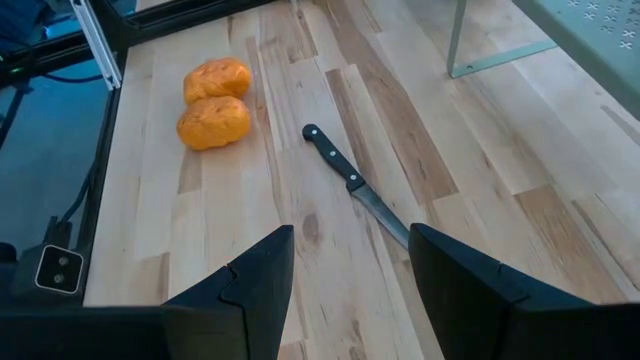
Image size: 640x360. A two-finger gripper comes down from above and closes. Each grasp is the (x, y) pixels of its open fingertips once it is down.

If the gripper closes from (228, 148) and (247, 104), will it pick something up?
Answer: Yes

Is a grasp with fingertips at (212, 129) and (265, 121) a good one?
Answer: No

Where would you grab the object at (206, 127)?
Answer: [[231, 153], [243, 98]]

